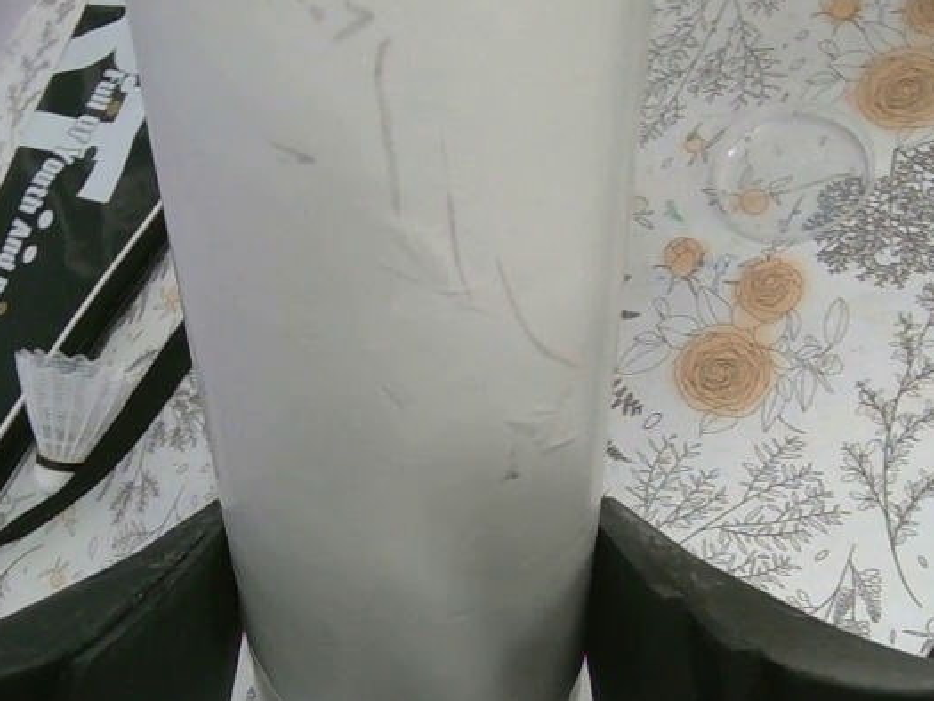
What's the remaining forward stroke to the shuttlecock?
[1] 9.2 centimetres [2] 19.9 centimetres
Answer: 2
Which way is the thin black strap at pixel (157, 386), left or right of the gripper jaws?
[1] left [2] right
Answer: 1
distance from camera to the thin black strap at pixel (157, 386)?
[1] 9.5 centimetres [2] 4.5 centimetres [3] 20.3 centimetres [4] 43.1 centimetres
Answer: 4
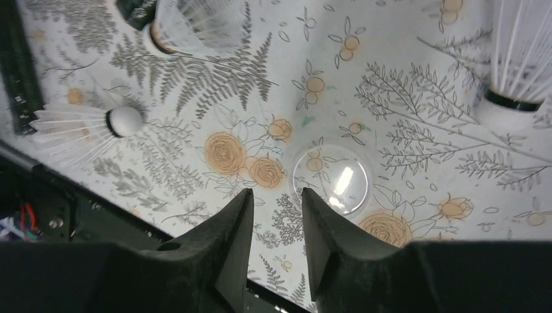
What's the remaining forward stroke to the shuttlecock at pixel (79, 130)?
[1] 8.9 centimetres [2] 13.1 centimetres
Answer: 2
Which way is the shuttlecock at pixel (79, 130), left or right of the gripper jaws?
[1] right [2] left
Answer: 2
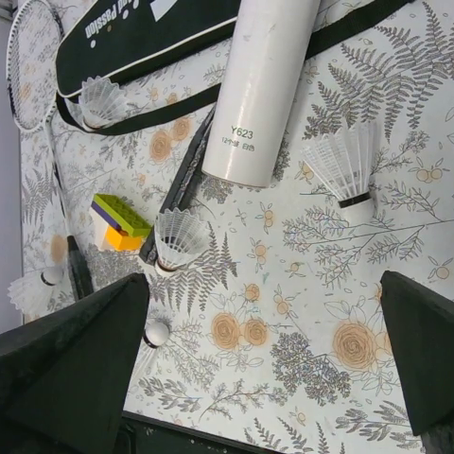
What's the remaining forward stroke to the thin black strap at pixel (357, 24)?
[1] 119.3 centimetres [2] 57.8 centimetres [3] 28.0 centimetres [4] 13.5 centimetres
Answer: 3
Which way is the thin black strap at pixel (357, 24), left or right of the gripper jaws?
[1] left [2] right
Answer: 2
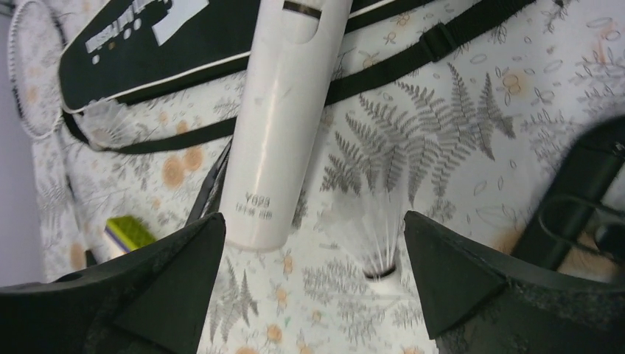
What's the remaining forward stroke to the shuttlecock at pixel (107, 125)?
[1] 54.4 centimetres [2] 24.6 centimetres [3] 36.6 centimetres
Answer: 2
Which way is the shuttlecock at pixel (107, 125), left or right of the gripper jaws?
[1] left [2] right
Answer: 1
